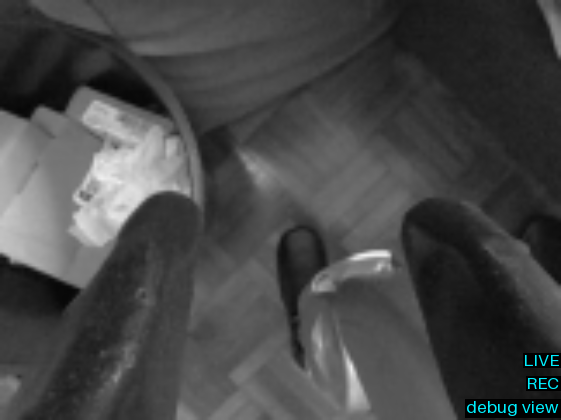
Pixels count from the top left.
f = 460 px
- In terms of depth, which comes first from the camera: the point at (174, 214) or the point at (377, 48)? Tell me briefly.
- It looks like the point at (174, 214) is nearer.
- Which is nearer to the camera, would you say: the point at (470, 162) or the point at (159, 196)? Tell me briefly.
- The point at (159, 196) is closest.
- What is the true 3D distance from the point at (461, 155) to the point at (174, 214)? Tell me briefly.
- Approximately 62.3 cm.
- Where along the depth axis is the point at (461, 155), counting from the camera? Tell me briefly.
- Close to 64.2 cm.
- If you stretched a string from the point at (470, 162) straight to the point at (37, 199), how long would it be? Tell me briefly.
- They're about 55.6 cm apart.
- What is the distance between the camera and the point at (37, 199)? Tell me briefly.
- 47.9 cm.
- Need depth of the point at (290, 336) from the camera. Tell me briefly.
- The camera is 65.6 cm from the point at (290, 336).
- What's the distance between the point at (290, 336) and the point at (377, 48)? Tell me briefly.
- About 42.8 cm, straight-line.
